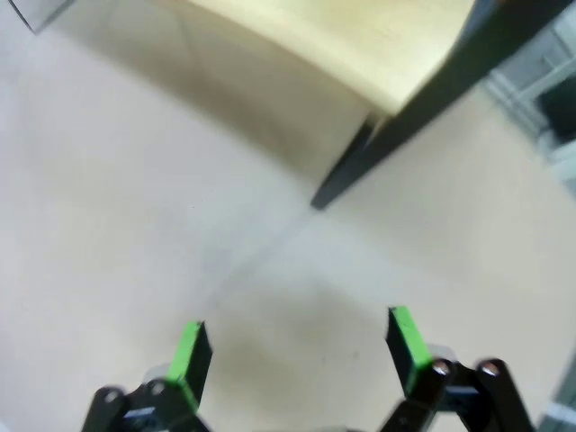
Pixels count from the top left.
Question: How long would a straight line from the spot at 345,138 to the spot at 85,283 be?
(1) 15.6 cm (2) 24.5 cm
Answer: (2)

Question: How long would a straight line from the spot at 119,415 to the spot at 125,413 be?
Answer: 0.4 cm

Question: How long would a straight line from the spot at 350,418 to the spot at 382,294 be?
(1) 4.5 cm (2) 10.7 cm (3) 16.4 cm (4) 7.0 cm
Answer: (2)

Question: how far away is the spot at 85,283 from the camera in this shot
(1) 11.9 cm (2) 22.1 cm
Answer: (2)

